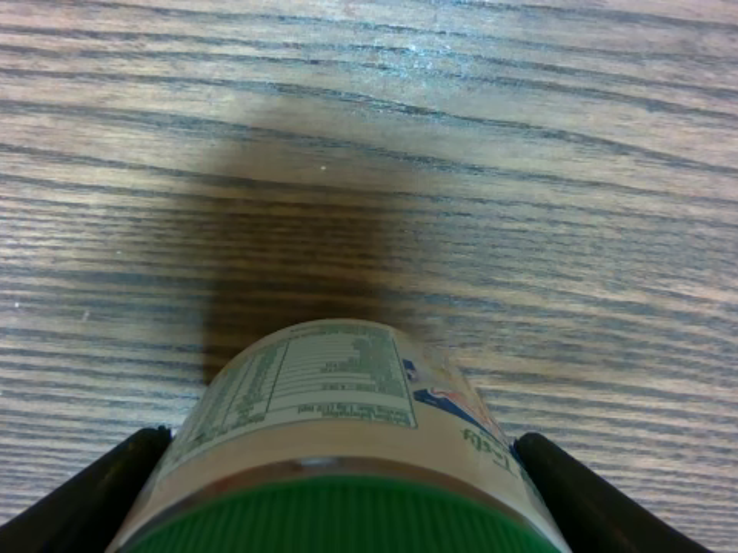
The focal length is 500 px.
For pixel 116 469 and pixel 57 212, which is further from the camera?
pixel 57 212

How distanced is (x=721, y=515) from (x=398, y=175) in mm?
115

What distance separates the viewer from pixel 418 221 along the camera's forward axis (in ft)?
0.354

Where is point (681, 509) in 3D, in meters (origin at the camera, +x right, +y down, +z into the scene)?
(0.076, 0.057, 0.125)

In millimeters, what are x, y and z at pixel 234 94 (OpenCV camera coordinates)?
(-28, -37, 101)

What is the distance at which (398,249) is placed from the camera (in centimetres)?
10.9

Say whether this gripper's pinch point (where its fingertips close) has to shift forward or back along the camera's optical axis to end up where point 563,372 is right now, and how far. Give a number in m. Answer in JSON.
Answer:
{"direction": "forward", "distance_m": 0.022}

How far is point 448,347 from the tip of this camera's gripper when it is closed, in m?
0.035

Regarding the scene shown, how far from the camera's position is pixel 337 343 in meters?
0.094

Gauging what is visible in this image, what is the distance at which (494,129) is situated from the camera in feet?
0.345

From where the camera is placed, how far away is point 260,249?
10.7 cm

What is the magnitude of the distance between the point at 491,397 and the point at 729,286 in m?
0.058

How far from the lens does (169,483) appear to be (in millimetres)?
64

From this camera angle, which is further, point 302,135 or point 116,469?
point 302,135

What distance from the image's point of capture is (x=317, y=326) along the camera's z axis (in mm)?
105

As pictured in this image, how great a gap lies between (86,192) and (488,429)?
92 millimetres

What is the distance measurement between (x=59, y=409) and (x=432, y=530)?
0.317ft

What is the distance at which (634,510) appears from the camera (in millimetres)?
65

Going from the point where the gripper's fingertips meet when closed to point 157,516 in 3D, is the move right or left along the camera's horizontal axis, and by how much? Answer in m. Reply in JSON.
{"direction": "left", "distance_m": 0.021}

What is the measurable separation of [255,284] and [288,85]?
43mm

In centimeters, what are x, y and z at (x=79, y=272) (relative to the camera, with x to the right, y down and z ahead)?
(-6.3, -0.1, 10.6)

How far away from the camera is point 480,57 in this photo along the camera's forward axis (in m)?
0.102

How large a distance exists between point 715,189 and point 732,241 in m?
0.013

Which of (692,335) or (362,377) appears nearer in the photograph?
(362,377)

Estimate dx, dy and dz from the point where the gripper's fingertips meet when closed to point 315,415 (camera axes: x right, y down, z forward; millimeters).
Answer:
(-3, -15, -26)
